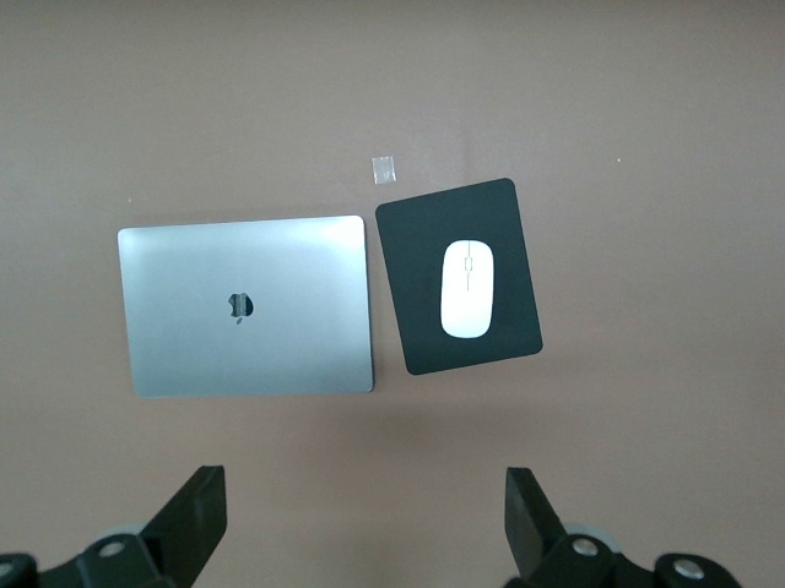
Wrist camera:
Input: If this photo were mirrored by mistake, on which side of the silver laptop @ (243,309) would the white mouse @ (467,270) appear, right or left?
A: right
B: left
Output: B: left
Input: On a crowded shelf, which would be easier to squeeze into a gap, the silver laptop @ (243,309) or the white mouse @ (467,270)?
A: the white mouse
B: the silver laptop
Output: A: the white mouse
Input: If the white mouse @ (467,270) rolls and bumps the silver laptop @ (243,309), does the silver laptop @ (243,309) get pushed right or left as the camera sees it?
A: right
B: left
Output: B: left
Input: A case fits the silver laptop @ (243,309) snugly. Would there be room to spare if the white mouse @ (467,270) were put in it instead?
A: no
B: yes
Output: B: yes
